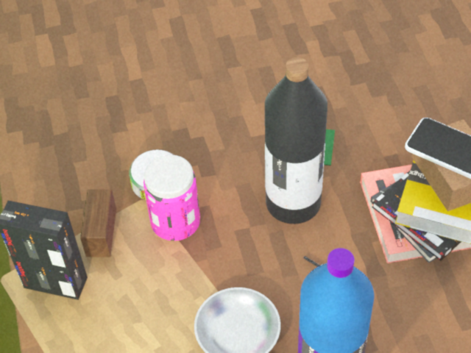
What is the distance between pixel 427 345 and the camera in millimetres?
1333

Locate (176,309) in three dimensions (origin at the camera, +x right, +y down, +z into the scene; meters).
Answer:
(-0.087, 0.197, 1.381)

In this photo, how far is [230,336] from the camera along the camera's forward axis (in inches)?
53.04

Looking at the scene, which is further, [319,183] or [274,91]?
[319,183]

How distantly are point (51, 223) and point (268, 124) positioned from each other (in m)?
0.33

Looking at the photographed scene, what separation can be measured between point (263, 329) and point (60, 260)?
0.30 meters

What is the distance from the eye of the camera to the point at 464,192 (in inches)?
52.76

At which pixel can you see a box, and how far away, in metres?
[43, 249], 1.297 metres

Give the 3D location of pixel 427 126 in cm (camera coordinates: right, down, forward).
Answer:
(28.3, -7.5, 138.6)

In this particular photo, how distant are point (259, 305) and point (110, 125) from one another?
1.441 feet

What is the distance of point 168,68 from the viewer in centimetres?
167.6

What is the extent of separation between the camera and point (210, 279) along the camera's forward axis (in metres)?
1.41

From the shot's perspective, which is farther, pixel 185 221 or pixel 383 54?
pixel 383 54

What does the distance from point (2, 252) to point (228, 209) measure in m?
1.25

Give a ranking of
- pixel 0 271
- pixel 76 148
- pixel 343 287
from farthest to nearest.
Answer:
1. pixel 0 271
2. pixel 76 148
3. pixel 343 287

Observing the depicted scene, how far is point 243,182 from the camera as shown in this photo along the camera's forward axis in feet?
4.98

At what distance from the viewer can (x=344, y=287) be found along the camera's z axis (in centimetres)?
107.4

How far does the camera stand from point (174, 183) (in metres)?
1.36
